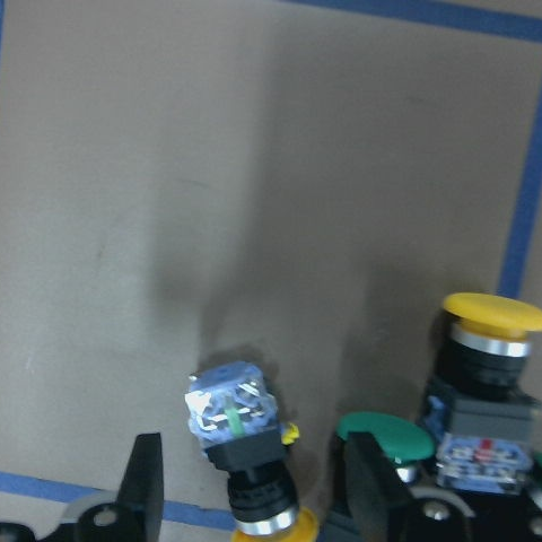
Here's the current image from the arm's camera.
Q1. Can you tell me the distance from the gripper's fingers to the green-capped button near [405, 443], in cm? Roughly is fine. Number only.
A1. 8

